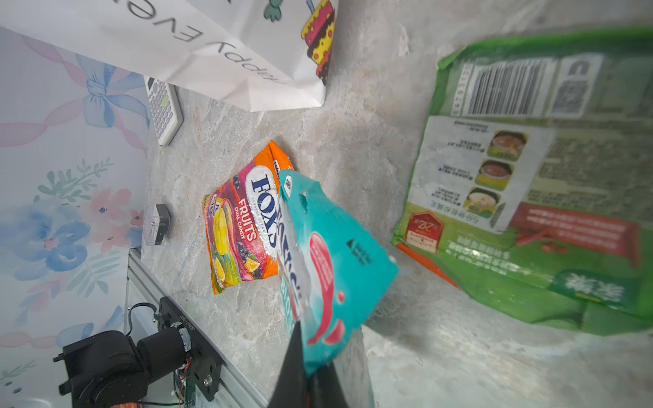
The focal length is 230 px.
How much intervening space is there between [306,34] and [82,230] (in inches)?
24.18

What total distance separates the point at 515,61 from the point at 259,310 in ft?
1.03

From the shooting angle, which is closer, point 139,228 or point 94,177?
point 94,177

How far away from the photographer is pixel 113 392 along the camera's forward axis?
0.29 m

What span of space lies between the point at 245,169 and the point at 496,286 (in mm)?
239

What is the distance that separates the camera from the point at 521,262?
0.13 meters

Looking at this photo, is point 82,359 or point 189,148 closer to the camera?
point 82,359

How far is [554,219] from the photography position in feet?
0.41

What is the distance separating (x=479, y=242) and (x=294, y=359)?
136 millimetres

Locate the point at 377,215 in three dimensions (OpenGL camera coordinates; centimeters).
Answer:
(5.8, -1.0, -19.8)

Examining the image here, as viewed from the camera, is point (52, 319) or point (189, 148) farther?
point (52, 319)

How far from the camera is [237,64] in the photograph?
0.18 meters

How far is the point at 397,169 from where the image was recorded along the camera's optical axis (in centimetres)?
18.7

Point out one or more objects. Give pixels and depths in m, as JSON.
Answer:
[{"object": "green packet", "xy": [529, 183], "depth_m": 0.133}, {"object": "orange packet", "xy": [244, 222], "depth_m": 0.254}]

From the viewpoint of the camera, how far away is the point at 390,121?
19.0 cm

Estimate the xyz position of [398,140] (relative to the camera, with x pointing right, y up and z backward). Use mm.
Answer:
(72, 49, -186)

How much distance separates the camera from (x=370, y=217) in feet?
0.66

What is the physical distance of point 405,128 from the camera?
7.18 inches
